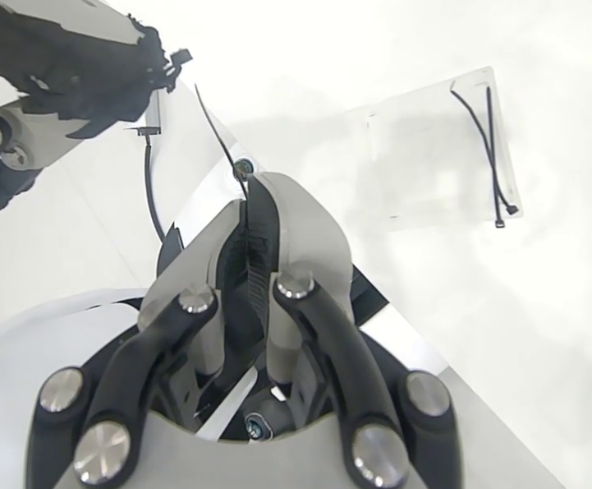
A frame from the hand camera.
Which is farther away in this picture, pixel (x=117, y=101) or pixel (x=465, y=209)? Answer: pixel (x=465, y=209)
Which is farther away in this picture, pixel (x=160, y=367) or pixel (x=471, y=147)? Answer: pixel (x=471, y=147)
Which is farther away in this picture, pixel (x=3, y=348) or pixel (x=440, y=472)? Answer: pixel (x=3, y=348)
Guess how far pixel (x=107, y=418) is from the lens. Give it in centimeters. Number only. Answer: 6.3
